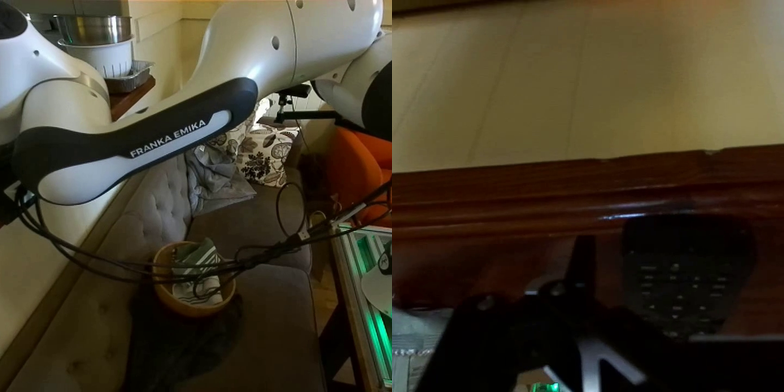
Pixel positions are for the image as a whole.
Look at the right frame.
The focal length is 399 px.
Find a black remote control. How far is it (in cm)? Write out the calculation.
Pixel: (687, 271)
Endpoints: (622, 279), (750, 274)
Size in the image = √((750 - 622)² + (279 - 274)²) = 128 px
Actual size ≈ 5.8 cm
Distance = focal length · actual size / size in the image = 399 · 5.8 / 128 = 18.1 cm
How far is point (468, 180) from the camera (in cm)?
19.5
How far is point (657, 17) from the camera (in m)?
0.439
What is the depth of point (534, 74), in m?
0.396
